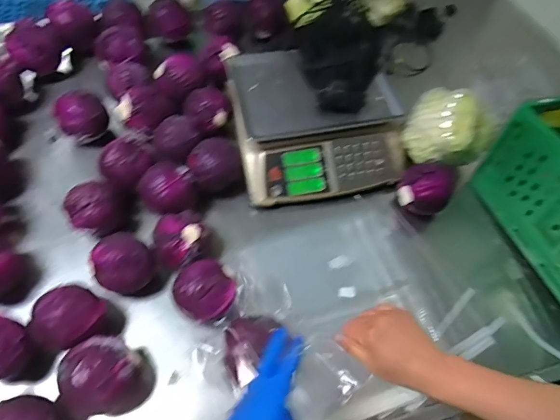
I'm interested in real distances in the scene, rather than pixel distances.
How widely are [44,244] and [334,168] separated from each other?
535 millimetres

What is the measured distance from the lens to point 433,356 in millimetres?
412

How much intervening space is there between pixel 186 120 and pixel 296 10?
1.322ft

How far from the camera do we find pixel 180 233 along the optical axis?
1.959ft

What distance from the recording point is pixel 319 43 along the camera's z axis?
0.722 metres

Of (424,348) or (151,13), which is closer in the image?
(424,348)

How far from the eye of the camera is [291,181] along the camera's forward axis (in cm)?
70.3

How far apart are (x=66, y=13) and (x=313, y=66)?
0.544 m

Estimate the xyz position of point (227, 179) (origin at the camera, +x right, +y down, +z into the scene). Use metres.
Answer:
(-0.098, -0.057, 0.701)

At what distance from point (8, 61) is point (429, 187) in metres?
0.839

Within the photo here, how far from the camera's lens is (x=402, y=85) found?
3.401 ft

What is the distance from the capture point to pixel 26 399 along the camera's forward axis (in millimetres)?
489

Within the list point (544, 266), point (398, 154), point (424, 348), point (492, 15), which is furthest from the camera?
point (492, 15)

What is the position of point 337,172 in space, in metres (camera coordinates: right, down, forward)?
(0.108, -0.070, 0.707)

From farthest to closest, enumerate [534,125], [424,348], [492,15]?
[492,15] → [534,125] → [424,348]

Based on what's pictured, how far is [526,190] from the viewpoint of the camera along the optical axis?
1.952 ft

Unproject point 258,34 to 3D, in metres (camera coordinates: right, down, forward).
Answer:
(-0.050, -0.408, 0.881)

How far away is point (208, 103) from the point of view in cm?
72.8

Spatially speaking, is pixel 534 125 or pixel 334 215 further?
pixel 334 215

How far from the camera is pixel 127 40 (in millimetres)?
789

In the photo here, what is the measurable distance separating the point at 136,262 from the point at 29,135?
0.404 meters

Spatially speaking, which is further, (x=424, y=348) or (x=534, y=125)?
(x=534, y=125)

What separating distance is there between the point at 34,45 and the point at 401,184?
2.568ft
